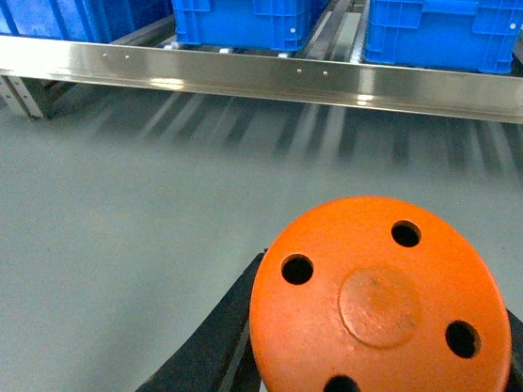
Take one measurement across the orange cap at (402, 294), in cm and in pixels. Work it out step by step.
Real span: about 4.5 cm
Endpoints: (252, 294), (499, 294)
Span in pixels = 499 - 252 = 247 px
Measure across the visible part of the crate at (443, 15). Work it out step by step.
Real span: about 29.6 cm
Endpoints: (369, 9), (522, 22)
Span in pixels = sqrt((522 - 369)^2 + (22 - 9)^2) = 154 px
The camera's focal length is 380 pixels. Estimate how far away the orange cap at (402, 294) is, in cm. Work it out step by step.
Distance = focal length * real span / span in pixels = 380 * 4.5 / 247 = 6.9 cm
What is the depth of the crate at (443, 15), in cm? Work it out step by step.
Distance = focal length * real span / span in pixels = 380 * 29.6 / 154 = 73.0 cm
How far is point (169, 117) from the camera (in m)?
1.296
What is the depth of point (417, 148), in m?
1.151
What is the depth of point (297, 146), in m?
1.169
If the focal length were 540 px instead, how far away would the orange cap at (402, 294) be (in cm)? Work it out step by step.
Distance = focal length * real span / span in pixels = 540 * 4.5 / 247 = 9.8 cm
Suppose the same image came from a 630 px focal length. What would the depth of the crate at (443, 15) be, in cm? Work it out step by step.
Distance = focal length * real span / span in pixels = 630 * 29.6 / 154 = 121.1 cm
